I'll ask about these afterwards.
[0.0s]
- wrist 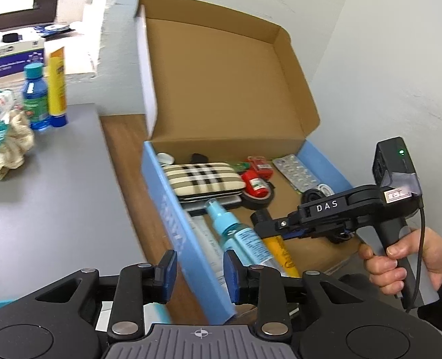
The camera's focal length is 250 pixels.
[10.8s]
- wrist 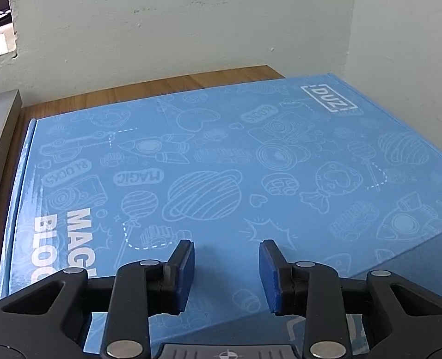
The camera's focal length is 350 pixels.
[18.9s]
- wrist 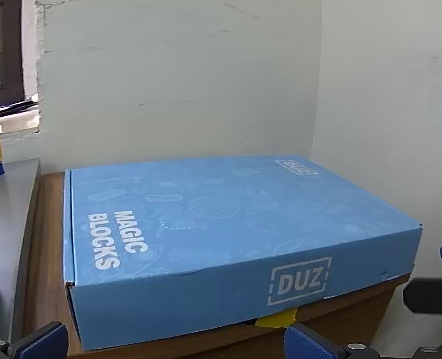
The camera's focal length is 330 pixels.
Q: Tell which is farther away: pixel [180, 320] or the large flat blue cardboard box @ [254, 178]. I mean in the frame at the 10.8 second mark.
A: The large flat blue cardboard box @ [254, 178] is farther.
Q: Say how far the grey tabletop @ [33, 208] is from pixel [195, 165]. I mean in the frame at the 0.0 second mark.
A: Roughly 0.213 metres.
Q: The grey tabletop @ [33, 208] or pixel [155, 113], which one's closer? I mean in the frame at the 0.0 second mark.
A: Should be the grey tabletop @ [33, 208].
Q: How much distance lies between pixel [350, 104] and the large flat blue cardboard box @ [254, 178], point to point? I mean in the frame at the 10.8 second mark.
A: Just about 0.159 metres.
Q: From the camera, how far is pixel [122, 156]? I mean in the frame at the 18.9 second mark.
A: Estimated at 0.600 metres.
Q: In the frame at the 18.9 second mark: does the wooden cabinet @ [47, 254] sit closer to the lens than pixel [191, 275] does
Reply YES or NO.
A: NO
